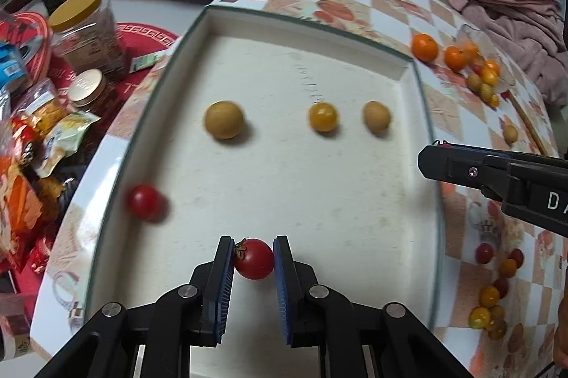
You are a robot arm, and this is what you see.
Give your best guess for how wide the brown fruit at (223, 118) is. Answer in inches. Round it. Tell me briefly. 1 in
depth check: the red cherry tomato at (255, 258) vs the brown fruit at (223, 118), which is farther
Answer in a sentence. The brown fruit sits farther back.
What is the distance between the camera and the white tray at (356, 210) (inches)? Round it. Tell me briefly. Close to 7 in.
